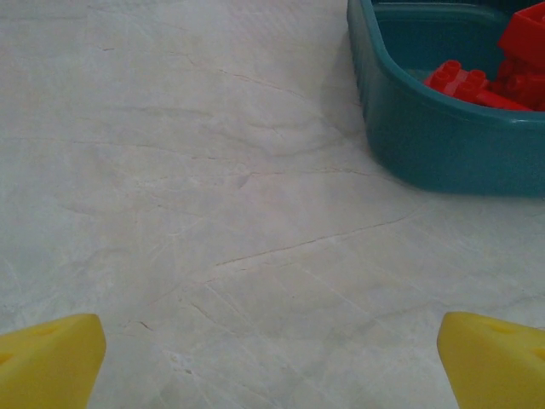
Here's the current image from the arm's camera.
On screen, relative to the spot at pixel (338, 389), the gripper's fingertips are higher.
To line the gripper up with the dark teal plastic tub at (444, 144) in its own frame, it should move 8 cm to the right and 3 cm up.
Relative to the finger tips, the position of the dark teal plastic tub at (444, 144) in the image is higher.
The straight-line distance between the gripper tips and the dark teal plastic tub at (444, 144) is 11 cm.
